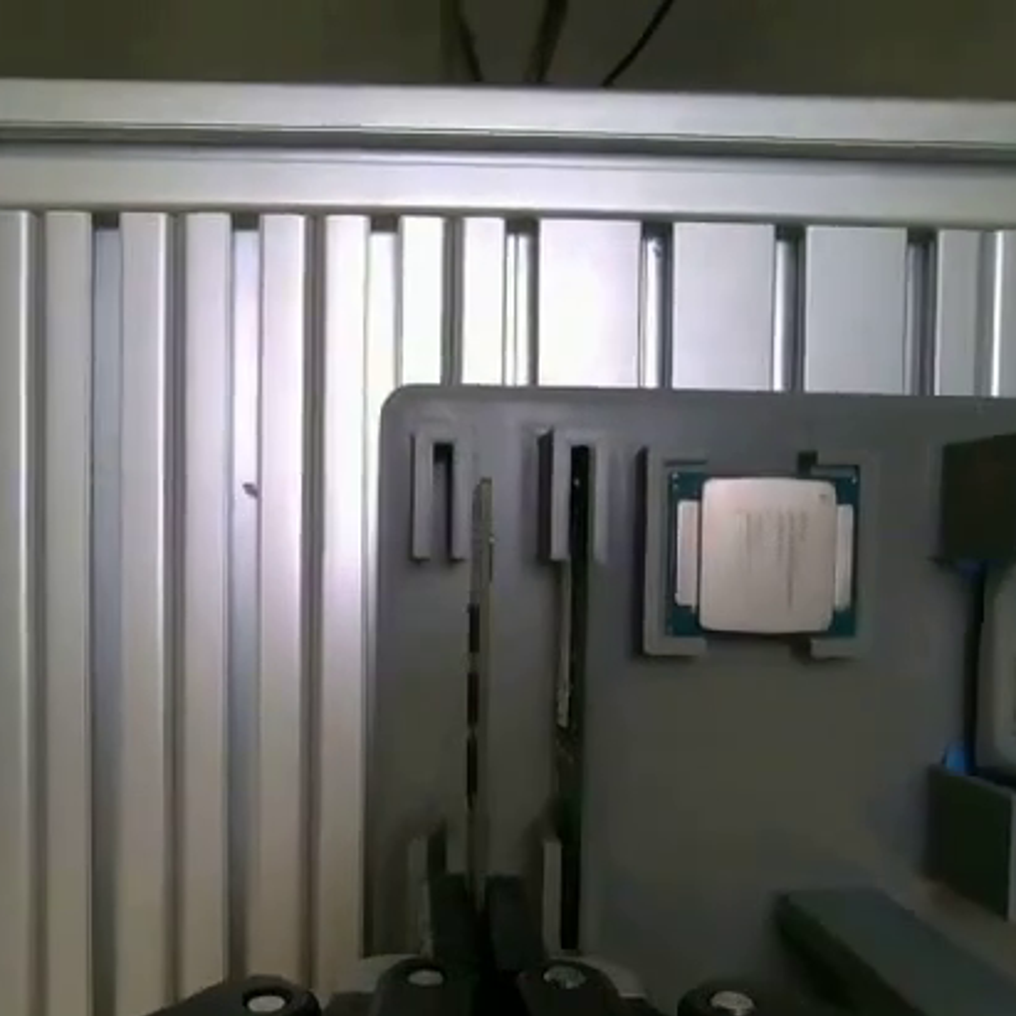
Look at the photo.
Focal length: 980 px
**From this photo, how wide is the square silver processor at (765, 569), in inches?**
1.9 in

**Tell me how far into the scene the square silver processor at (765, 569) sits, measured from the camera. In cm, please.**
26.4 cm

